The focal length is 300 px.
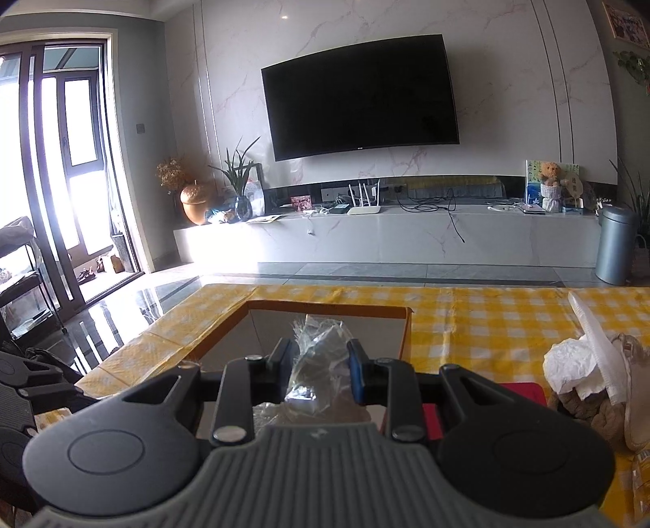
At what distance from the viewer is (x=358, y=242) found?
1.79 meters

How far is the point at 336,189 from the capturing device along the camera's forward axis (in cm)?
197.3

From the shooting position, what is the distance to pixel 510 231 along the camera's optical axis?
1.41m

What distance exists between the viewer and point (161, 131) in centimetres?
225.6

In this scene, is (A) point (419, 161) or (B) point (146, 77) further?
(B) point (146, 77)

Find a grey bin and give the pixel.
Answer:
[615,247]

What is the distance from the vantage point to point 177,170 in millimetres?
2156

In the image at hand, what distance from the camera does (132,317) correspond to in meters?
1.65

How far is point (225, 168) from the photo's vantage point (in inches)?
86.43

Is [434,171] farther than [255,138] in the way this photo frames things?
No

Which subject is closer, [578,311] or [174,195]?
[578,311]

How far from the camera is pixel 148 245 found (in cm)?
233.7

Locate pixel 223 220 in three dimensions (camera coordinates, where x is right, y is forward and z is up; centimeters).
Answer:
(-72.4, 217.6, 39.7)

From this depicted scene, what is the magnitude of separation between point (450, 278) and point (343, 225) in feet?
2.25

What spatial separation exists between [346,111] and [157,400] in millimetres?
1865

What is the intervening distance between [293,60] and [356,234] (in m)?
1.21

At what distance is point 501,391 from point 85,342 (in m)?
2.04

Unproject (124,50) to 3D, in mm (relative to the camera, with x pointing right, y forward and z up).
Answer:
(-1710, 1689, 1950)
